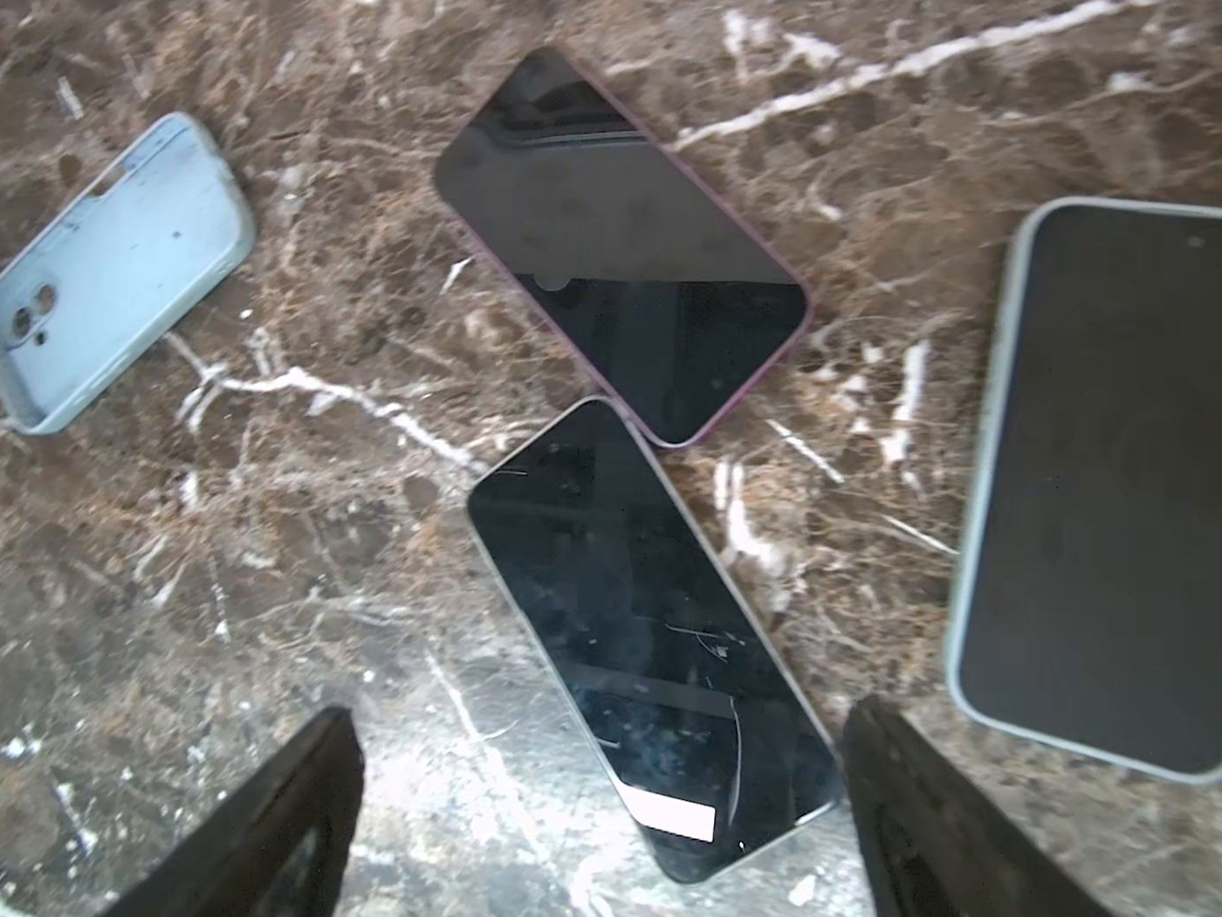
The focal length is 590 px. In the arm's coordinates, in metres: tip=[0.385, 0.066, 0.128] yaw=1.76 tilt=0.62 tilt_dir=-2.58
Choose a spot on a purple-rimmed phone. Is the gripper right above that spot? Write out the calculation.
Purple-rimmed phone: at (666, 291)
Spot straight below the gripper: (677, 597)
Error right in the picture ~ -0.002 m
Error up in the picture ~ 0.098 m
Picture right, in the arm's axes = (cos(yaw), sin(yaw)) = (cos(1.76), sin(1.76)) = (-0.188, 0.982)
Picture up, in the arm's axes = (-sin(yaw), cos(yaw)) = (-0.982, -0.188)
Move = error right * picture right + error up * picture up = -0.002 * (-0.188, 0.982) + 0.098 * (-0.982, -0.188) = (-0.096, -0.020) m
Target = tip + move = (0.385, 0.066) + (-0.096, -0.020) = (0.289, 0.046) m
Length of the move = sqrt((-0.096)**2 + (-0.020)**2) = 0.098 m
Lined up (within 0.02 m)? 0.098 >= 0.02, so no
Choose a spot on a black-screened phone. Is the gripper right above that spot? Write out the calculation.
Black-screened phone: at (695, 713)
Spot straight below the gripper: (677, 597)
Error right in the picture ~ 0.005 m
Error up in the picture ~ -0.034 m
Picture right, in the arm's axes = (cos(yaw), sin(yaw)) = (cos(1.76), sin(1.76)) = (-0.188, 0.982)
Picture up, in the arm's axes = (-sin(yaw), cos(yaw)) = (-0.982, -0.188)
Move = error right * picture right + error up * picture up = 0.005 * (-0.188, 0.982) + (-0.034) * (-0.982, -0.188) = (0.032, 0.011) m
Target = tip + move = (0.385, 0.066) + (0.032, 0.011) = (0.417, 0.077) m
Length of the move = sqrt(0.032**2 + 0.011**2) = 0.034 m
Lined up (within 0.02 m)? 0.034 >= 0.02, so no
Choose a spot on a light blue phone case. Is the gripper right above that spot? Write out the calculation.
Light blue phone case: at (142, 244)
Spot straight below the gripper: (677, 597)
Error right in the picture ~ -0.247 m
Error up in the picture ~ 0.140 m
Picture right, in the arm's axes = (cos(yaw), sin(yaw)) = (cos(1.76), sin(1.76)) = (-0.188, 0.982)
Picture up, in the arm's axes = (-sin(yaw), cos(yaw)) = (-0.982, -0.188)
Move = error right * picture right + error up * picture up = -0.247 * (-0.188, 0.982) + 0.140 * (-0.982, -0.188) = (-0.091, -0.269) m
Target = tip + move = (0.385, 0.066) + (-0.091, -0.269) = (0.294, -0.203) m
Length of the move = sqrt((-0.091)**2 + (-0.269)**2) = 0.284 m
Lined up (within 0.02 m)? 0.284 >= 0.02, so no
